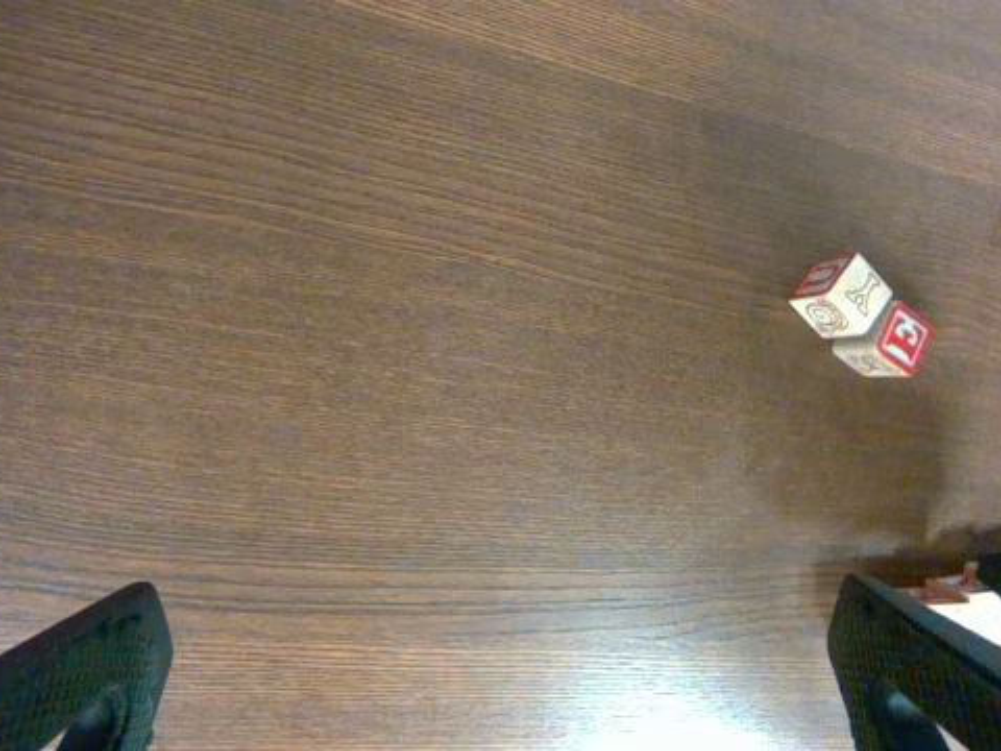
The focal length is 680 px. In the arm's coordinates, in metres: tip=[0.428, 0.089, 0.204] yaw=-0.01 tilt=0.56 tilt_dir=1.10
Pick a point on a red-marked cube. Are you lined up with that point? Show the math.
Red-marked cube: pixel (885, 355)
Going straight down, the gripper lands at: (373, 469)
Offset right in the image ≈ 0.254 m
Offset up in the image ≈ 0.056 m
Image right, in the arm's axes = (cos(yaw), sin(yaw)) = (cos(-0.01), sin(-0.01)) = (1.000, -0.010)
Image up, in the arm's axes = (-sin(yaw), cos(yaw)) = (0.010, 1.000)
Move = offset right × image right + offset up × image up = 0.254 × (1.000, -0.010) + 0.056 × (0.010, 1.000) = (0.255, 0.053) m
New position = tip + move = (0.428, 0.089) + (0.255, 0.053) = (0.683, 0.142) m
Distance to move = √(0.255² + 0.053²) = 0.260 m
Lined up (within 0.02 m)? 0.260 ≥ 0.02, so no
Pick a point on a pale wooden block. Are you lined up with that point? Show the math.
Pale wooden block: pixel (843, 293)
Going straight down, the gripper lands at: (373, 469)
Offset right in the image ≈ 0.226 m
Offset up in the image ≈ 0.085 m
Image right, in the arm's axes = (cos(yaw), sin(yaw)) = (cos(-0.01), sin(-0.01)) = (1.000, -0.010)
Image up, in the arm's axes = (-sin(yaw), cos(yaw)) = (0.010, 1.000)
Move = offset right × image right + offset up × image up = 0.226 × (1.000, -0.010) + 0.085 × (0.010, 1.000) = (0.227, 0.083) m
New position = tip + move = (0.428, 0.089) + (0.227, 0.083) = (0.655, 0.172) m
Distance to move = √(0.227² + 0.083²) = 0.242 m
Lined up (within 0.02 m)? 0.242 ≥ 0.02, so no
